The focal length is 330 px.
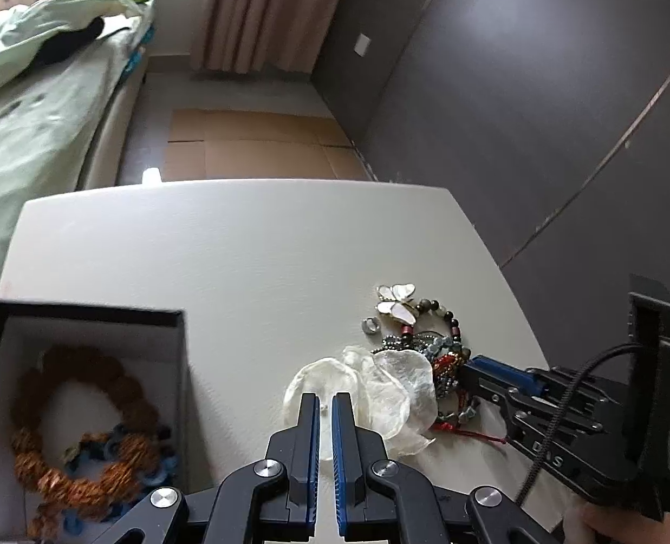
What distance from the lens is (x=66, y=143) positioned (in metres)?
0.291

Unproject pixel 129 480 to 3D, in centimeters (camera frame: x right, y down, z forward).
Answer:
(-8.6, 8.4, 9.9)

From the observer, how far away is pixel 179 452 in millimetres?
99

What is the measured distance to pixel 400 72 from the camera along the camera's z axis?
3.117ft

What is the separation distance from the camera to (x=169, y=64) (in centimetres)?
125.3

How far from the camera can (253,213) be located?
0.843 ft

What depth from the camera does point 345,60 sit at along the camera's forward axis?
1.244 meters

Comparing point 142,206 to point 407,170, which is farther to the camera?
point 407,170

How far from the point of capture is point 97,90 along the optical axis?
0.397 m

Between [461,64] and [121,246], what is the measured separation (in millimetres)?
894

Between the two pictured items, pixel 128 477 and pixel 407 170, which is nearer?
pixel 128 477

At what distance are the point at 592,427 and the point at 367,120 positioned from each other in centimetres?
120.9

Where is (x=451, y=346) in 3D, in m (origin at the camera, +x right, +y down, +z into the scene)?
(0.085, 0.052, 0.227)

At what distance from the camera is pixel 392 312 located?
23.6 cm

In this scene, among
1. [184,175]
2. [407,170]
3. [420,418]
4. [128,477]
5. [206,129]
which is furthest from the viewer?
[206,129]

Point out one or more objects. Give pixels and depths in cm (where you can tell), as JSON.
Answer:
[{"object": "pouch", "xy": [375, 395], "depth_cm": 18.2}, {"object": "brown bead bracelet", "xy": [88, 427]}, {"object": "grey wall", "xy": [564, 103], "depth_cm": 49.4}]

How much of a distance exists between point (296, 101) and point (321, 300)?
4.659 feet

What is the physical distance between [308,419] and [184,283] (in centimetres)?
14.2
